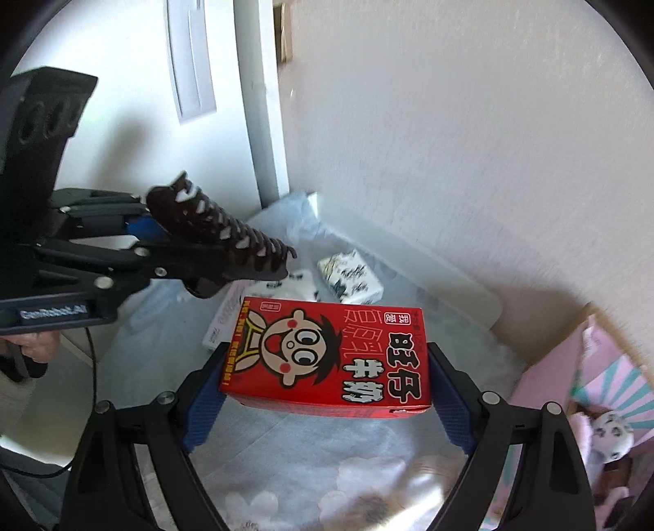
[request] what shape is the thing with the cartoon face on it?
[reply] It's a rectangular box.
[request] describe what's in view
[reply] A gripper's jaws are around a red carton with a cartoon face and Chinese text, above a pale floral-covered surface with small white patterned packs, a pink box to the right and another gripper device with a dark ridged finger on the left.
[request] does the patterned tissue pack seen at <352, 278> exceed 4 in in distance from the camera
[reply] Yes.
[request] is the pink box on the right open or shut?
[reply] open
